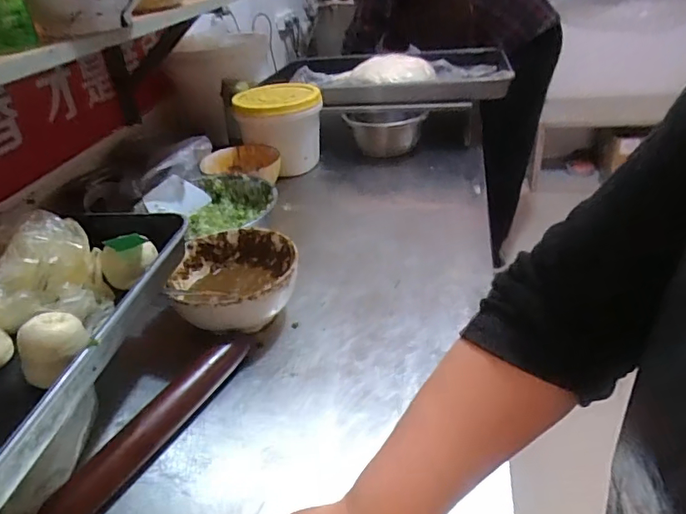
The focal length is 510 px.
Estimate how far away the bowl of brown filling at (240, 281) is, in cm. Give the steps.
Edge pixels: (166, 281), (296, 280)
Real size ≈ 17.1 cm
Size in the image = sqrt((296 - 166)^2 + (281 - 280)^2) = 130 px
Distance = focal length * real size / size in the image = 510 * 17.1 / 130 = 67.1 cm
